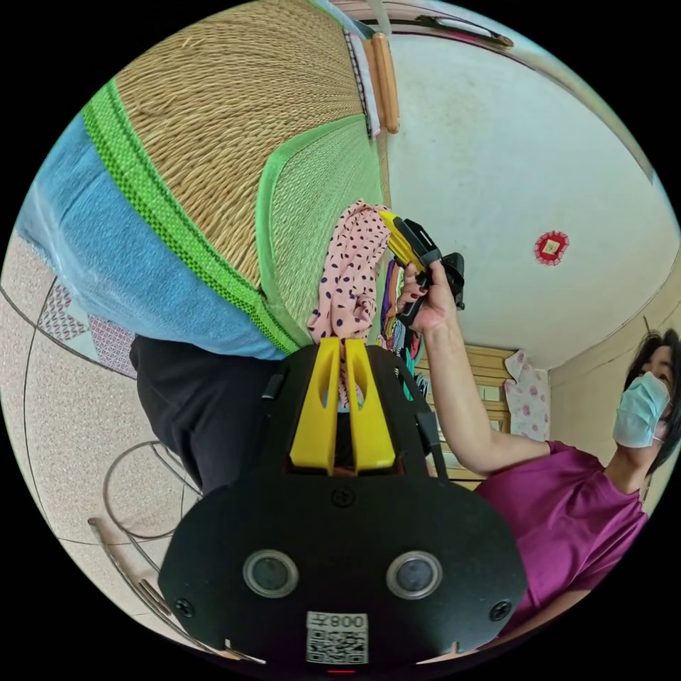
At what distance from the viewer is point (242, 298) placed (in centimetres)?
12.6

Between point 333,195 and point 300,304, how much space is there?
0.21 meters

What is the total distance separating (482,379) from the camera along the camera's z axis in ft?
7.56

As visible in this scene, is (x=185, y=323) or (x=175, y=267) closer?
(x=175, y=267)

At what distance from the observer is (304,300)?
0.22m

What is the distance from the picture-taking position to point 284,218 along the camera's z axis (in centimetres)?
15.5

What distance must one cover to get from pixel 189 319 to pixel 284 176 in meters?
0.15

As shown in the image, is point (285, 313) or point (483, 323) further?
point (483, 323)

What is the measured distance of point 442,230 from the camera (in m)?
1.22

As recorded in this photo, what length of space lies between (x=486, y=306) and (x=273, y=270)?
232.9cm

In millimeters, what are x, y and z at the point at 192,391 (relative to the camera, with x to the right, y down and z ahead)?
(-177, 53, 193)

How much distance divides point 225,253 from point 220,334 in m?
0.07

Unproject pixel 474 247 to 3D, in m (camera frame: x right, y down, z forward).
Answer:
(1.030, -0.768, 1.245)

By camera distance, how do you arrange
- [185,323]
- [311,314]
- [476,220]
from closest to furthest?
[185,323], [311,314], [476,220]

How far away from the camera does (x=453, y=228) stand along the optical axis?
3.826 feet

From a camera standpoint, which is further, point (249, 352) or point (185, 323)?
point (249, 352)

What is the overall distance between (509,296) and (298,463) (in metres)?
2.31

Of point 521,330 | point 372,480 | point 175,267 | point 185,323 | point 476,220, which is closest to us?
point 372,480

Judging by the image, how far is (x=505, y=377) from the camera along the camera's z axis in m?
2.21

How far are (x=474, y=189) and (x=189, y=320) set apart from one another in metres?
1.52

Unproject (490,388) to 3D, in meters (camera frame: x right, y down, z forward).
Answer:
(2.008, 0.576, 2.246)

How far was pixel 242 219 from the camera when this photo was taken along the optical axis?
115 millimetres

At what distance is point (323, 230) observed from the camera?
25.8 cm
